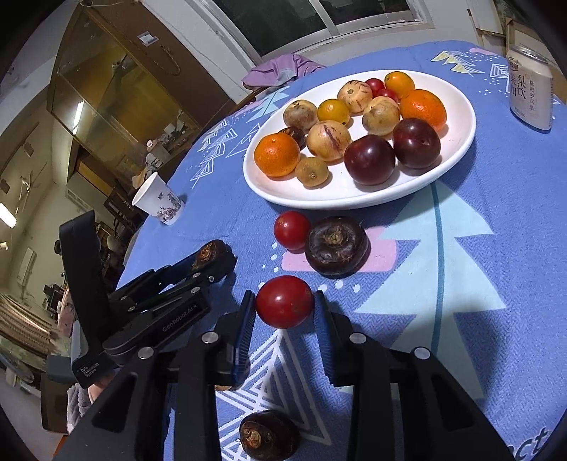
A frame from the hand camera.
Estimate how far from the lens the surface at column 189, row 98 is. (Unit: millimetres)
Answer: 949 mm, roughly.
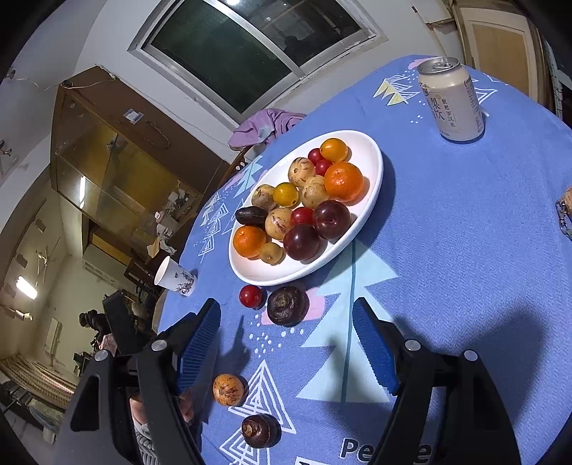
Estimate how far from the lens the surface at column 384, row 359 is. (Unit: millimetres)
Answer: 74 mm, roughly.
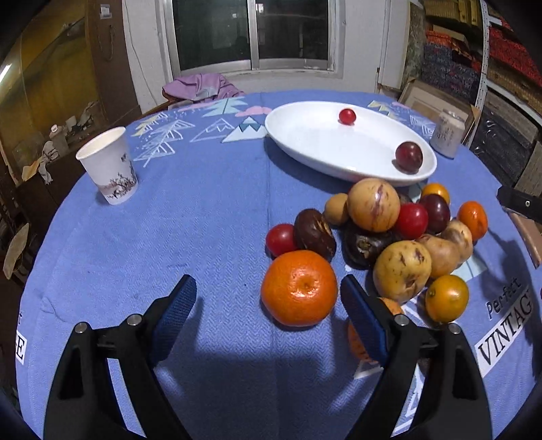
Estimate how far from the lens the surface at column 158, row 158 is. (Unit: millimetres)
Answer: 291 mm, roughly.
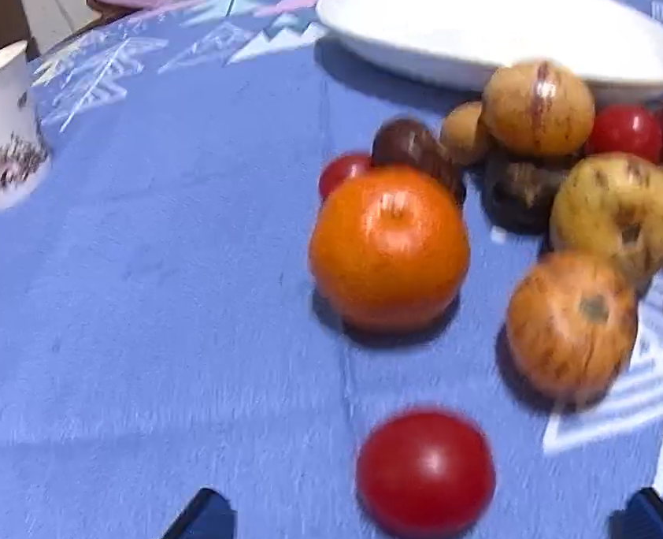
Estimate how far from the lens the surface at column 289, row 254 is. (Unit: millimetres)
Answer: 178 mm, roughly.
